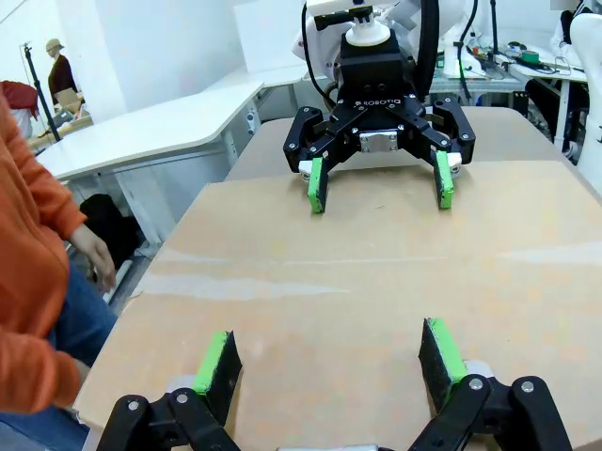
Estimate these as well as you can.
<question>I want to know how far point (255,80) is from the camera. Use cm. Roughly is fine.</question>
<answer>About 159 centimetres</answer>
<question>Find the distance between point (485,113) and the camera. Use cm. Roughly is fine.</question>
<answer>About 62 centimetres</answer>
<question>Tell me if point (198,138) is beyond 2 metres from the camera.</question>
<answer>Nope</answer>
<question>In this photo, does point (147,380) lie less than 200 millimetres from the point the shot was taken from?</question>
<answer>Yep</answer>
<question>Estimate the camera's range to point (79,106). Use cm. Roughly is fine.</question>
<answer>About 188 centimetres</answer>
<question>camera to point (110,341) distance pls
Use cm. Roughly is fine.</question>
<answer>About 16 centimetres</answer>
